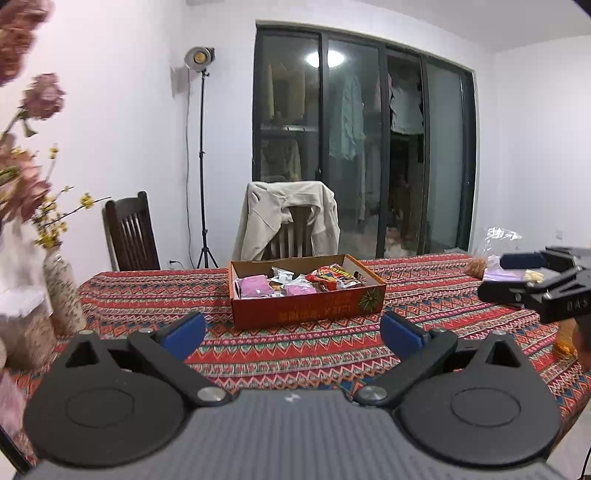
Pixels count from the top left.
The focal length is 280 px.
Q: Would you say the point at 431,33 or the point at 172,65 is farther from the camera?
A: the point at 431,33
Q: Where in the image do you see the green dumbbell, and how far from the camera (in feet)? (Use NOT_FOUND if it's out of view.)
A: NOT_FOUND
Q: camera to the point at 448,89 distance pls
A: 7.2 ft
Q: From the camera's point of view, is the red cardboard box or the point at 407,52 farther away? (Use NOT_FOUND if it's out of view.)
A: the point at 407,52
